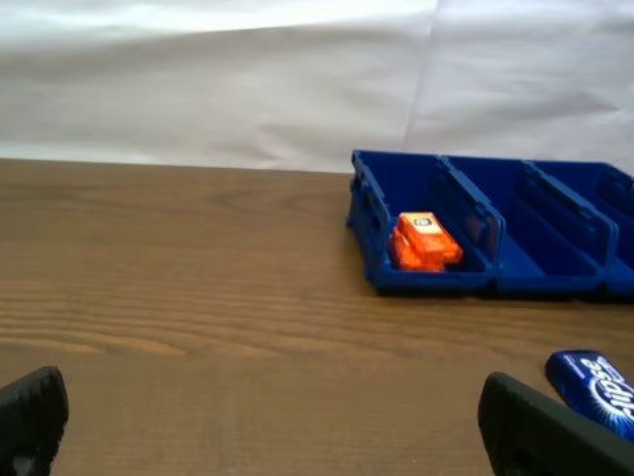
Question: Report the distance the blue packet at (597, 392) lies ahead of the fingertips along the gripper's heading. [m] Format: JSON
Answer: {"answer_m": 0.146}

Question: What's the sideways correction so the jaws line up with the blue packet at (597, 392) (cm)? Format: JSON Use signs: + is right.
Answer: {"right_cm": 20.9}

